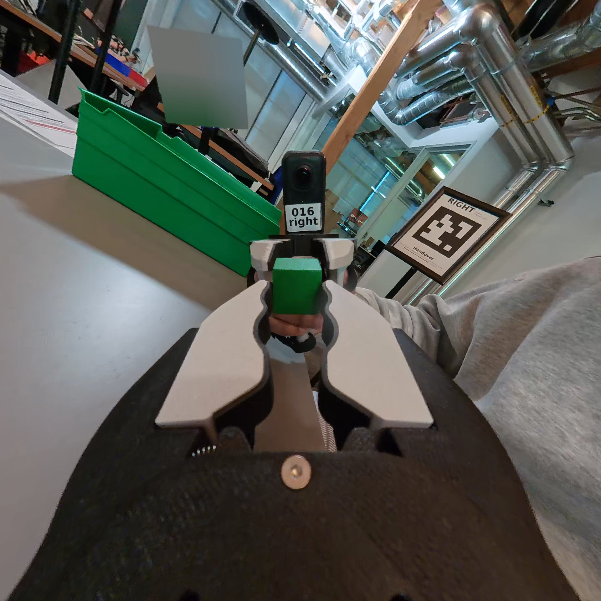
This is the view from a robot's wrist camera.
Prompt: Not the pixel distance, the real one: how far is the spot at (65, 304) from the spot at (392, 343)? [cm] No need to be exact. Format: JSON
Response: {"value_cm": 22}

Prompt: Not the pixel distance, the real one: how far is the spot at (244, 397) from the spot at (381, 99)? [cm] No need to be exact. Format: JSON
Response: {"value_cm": 458}

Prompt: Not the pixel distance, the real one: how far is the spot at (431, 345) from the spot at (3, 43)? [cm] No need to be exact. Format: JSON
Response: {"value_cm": 376}

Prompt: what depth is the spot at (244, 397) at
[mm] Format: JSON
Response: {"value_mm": 69}

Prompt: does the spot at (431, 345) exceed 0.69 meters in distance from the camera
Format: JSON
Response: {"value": false}

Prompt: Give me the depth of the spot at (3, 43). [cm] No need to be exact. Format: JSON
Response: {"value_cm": 204}

